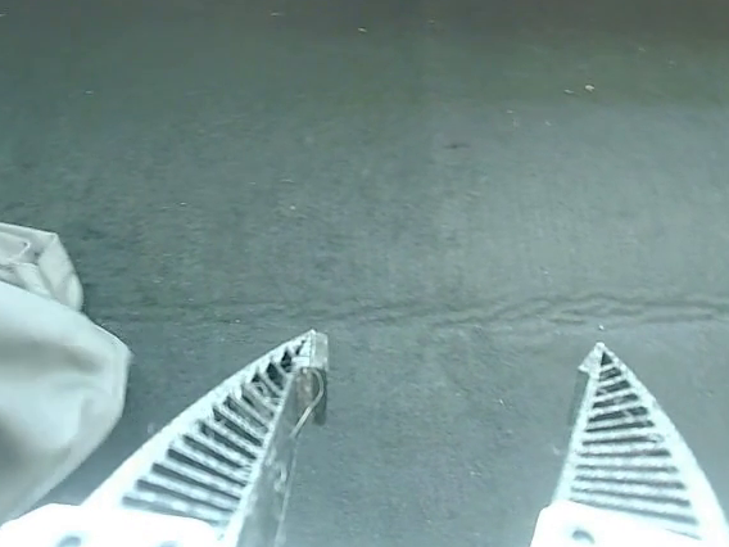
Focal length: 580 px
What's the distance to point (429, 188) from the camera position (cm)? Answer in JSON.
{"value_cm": 32.4}
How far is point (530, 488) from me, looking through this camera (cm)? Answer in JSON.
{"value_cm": 26.6}
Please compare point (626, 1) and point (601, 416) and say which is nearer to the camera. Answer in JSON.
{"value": "point (601, 416)"}
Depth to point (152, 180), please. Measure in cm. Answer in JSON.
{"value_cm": 30.9}
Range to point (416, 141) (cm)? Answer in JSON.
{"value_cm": 33.7}
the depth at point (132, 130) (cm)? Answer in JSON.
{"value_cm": 32.0}
